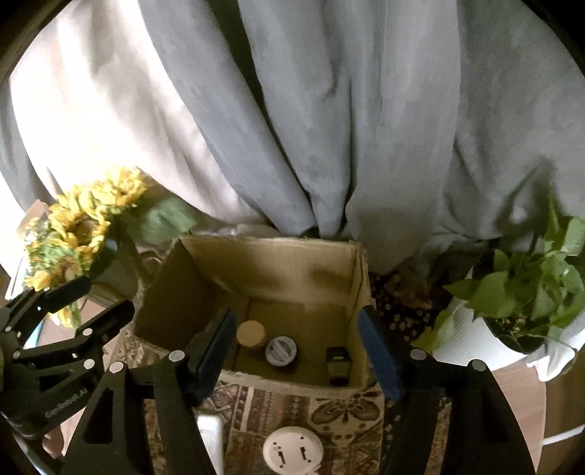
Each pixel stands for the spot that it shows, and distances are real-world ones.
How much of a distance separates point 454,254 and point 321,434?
13.34 inches

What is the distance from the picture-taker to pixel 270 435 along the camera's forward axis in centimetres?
20.4

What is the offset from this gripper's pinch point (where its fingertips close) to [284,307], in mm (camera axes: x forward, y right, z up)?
(216, -20, -51)

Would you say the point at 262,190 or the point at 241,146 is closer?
the point at 241,146

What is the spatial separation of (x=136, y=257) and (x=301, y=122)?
305 millimetres

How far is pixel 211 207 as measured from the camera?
0.334m

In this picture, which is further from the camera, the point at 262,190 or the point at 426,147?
the point at 262,190

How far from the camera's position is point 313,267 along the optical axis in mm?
271

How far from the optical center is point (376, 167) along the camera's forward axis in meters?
0.178

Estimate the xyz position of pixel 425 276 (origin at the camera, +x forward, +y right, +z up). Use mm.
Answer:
(338, 220, -44)

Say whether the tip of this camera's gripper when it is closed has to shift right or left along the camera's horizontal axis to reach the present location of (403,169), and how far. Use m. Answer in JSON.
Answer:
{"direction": "right", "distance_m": 0.090}

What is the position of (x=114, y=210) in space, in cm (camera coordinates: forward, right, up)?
(21.6, -23.3, 5.2)

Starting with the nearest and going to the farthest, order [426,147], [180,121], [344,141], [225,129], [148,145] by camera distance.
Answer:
1. [426,147]
2. [225,129]
3. [344,141]
4. [148,145]
5. [180,121]

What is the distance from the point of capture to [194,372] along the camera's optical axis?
0.211 ft

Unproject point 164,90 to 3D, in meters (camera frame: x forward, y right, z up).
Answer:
(0.223, -0.191, 0.233)

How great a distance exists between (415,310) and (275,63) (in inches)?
14.83

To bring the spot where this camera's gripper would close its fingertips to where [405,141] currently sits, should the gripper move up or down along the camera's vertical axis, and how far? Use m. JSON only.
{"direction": "up", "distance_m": 0.122}

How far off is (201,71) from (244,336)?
31.0 centimetres

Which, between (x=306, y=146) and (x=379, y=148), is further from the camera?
(x=306, y=146)

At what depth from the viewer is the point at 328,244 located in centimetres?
23.8

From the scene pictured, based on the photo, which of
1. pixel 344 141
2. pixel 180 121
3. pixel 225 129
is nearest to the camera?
pixel 225 129

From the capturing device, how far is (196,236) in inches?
10.48

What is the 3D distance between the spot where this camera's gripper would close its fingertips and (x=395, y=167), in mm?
141

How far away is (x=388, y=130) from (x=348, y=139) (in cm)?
7.4

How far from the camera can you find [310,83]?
159 mm

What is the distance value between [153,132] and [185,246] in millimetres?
170

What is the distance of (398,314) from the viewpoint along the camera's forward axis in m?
0.318
